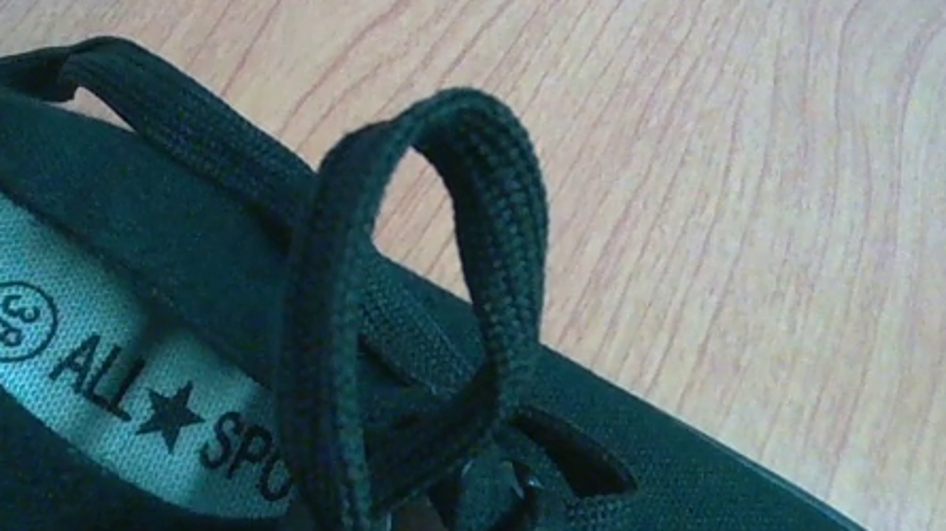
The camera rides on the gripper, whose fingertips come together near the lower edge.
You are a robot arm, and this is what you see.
Measured against the claw, the pale insole seen at (90, 353) lies left.
